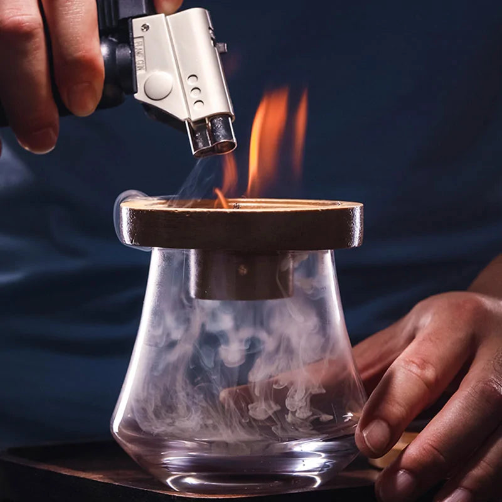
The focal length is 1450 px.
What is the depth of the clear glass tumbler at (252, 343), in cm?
55.3
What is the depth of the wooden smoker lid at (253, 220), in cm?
53.5
